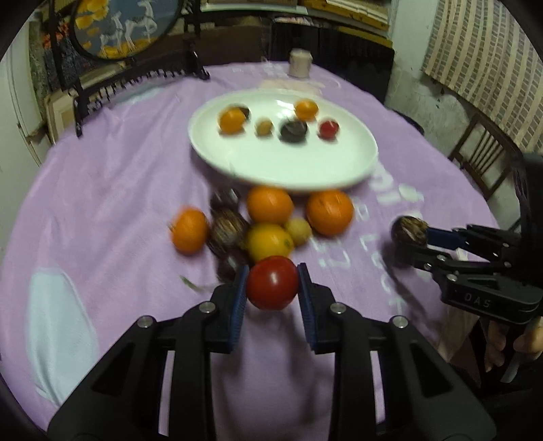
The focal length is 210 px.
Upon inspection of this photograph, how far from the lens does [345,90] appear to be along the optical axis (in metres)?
0.472

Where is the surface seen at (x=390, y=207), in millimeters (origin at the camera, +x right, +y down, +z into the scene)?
(145, -10, 224)

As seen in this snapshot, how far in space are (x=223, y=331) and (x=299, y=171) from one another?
203 millimetres

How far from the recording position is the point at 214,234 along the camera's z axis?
164mm

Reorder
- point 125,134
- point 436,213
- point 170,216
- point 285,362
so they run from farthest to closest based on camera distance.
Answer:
point 125,134 → point 436,213 → point 170,216 → point 285,362

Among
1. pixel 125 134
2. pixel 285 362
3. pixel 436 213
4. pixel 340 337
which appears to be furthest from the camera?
pixel 125 134

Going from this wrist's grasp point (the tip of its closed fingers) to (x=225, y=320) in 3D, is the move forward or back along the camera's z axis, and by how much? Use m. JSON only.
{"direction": "back", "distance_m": 0.060}

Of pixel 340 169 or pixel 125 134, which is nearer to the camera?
pixel 340 169

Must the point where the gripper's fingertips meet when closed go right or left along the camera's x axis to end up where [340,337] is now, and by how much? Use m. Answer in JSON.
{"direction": "right", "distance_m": 0.024}

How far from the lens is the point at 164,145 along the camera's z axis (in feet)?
0.854

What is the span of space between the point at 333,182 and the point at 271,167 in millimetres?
79

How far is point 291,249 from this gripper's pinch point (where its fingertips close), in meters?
0.030

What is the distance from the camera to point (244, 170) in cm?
22.9

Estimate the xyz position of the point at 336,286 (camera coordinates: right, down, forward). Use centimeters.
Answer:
(5.6, 6.1, 16.4)

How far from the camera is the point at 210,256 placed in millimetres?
169

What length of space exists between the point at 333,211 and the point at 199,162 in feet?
0.549

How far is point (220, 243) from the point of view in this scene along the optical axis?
6.35 inches

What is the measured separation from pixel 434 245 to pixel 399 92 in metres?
1.696

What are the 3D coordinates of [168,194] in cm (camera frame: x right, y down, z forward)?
(-11.0, -2.2, 20.5)

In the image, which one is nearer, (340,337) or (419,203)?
(340,337)

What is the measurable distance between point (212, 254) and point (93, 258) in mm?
128

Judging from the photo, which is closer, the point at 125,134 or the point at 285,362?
the point at 285,362

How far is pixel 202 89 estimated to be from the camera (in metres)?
0.419

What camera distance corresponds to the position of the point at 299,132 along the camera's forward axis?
0.854ft

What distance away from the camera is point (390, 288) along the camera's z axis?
0.531 ft

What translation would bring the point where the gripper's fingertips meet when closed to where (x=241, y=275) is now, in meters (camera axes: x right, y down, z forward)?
(-0.015, -0.004, -0.025)

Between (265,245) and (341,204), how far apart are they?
80 mm
